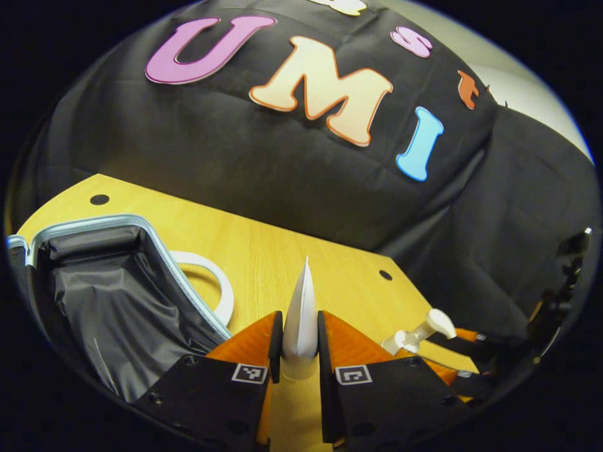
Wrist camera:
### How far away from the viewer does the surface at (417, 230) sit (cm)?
73.1cm or so.

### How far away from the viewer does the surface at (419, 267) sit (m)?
Depth: 0.767m.

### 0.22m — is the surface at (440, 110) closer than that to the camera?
no

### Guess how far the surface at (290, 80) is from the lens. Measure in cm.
Maybe 35.7cm.

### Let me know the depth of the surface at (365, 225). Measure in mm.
Depth: 652mm.

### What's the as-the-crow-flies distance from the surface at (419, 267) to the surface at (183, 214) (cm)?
approx 90.9cm

